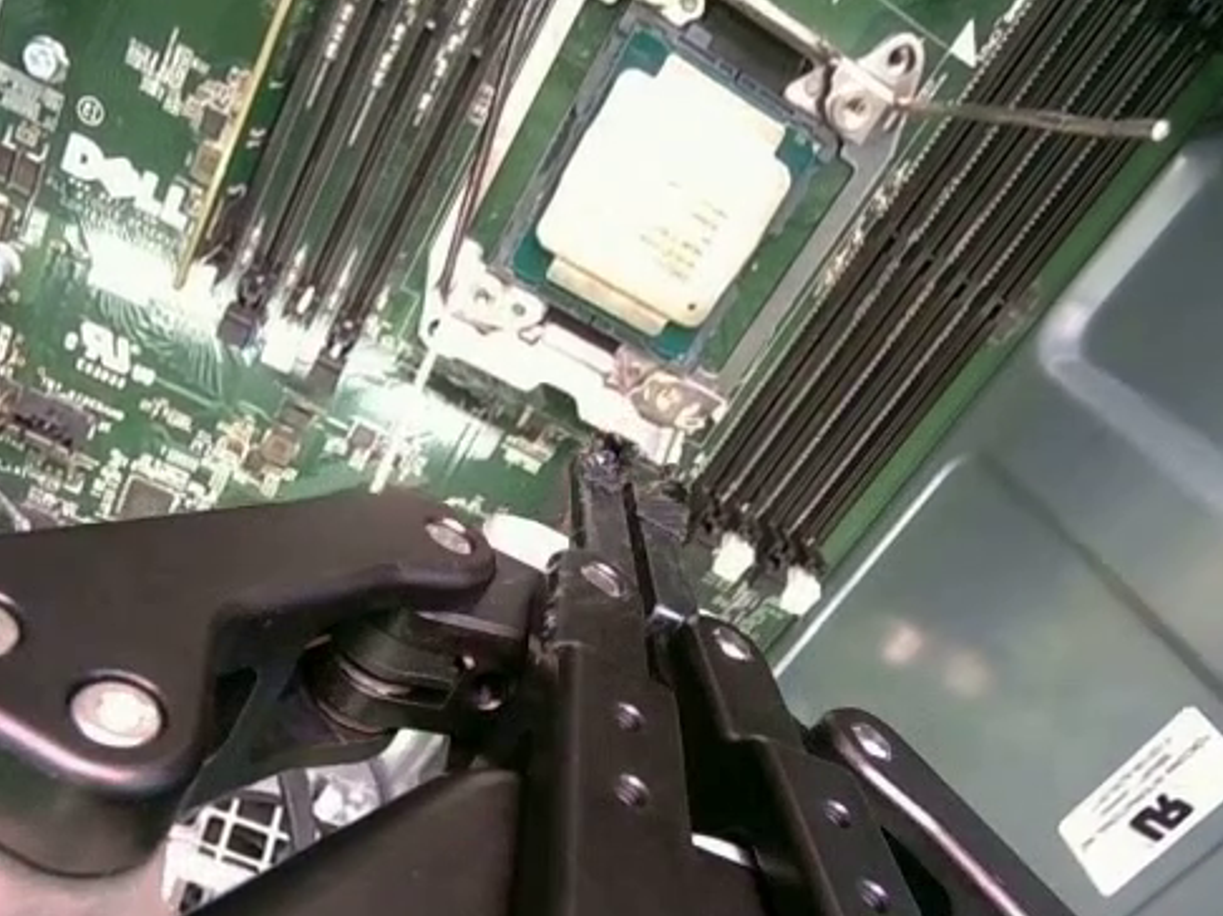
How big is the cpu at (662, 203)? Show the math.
Real size ≈ 4.9 cm
Endpoints: (602, 309), (729, 88)
Apparent size = √((729 - 602)² + (309 - 88)²) = 255 px
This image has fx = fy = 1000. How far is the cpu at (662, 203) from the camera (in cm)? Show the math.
Depth = focal length · real size / apparent size = 1000 · 4.9 / 255 = 19.2 cm
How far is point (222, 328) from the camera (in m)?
0.205
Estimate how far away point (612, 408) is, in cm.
22.4
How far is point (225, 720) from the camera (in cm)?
9.6
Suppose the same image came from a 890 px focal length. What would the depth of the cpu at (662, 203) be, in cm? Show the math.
Depth = focal length · real size / apparent size = 890 · 4.9 / 255 = 17.1 cm
